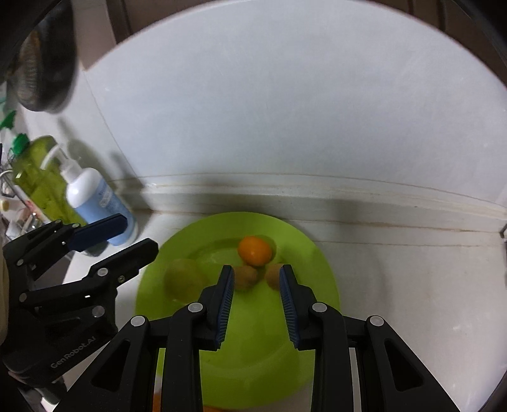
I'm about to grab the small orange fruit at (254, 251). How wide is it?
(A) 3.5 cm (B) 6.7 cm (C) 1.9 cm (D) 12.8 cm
(A) 3.5 cm
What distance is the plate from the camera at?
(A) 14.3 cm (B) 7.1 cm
(A) 14.3 cm
